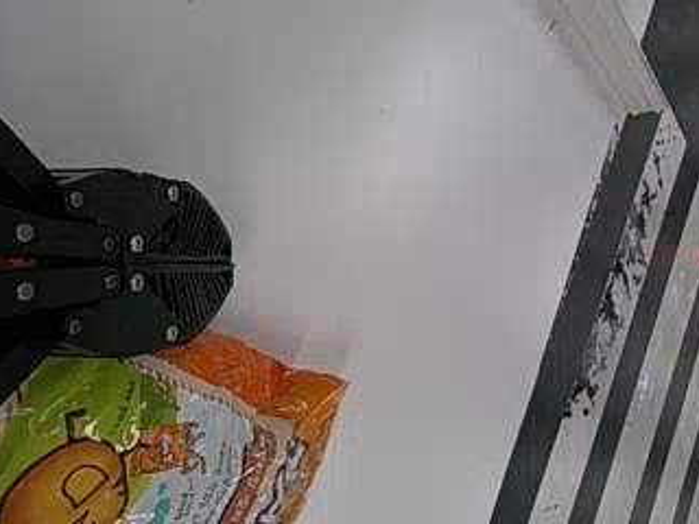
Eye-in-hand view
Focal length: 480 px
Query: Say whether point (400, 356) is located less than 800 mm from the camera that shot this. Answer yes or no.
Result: Yes
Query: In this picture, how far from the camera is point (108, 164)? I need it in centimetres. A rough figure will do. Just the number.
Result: 20
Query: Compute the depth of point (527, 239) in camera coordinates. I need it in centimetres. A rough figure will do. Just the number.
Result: 38
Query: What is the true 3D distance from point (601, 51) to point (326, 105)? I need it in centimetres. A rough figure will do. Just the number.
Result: 27
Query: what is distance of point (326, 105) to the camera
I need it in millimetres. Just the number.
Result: 255
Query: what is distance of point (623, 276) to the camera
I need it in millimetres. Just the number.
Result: 2227
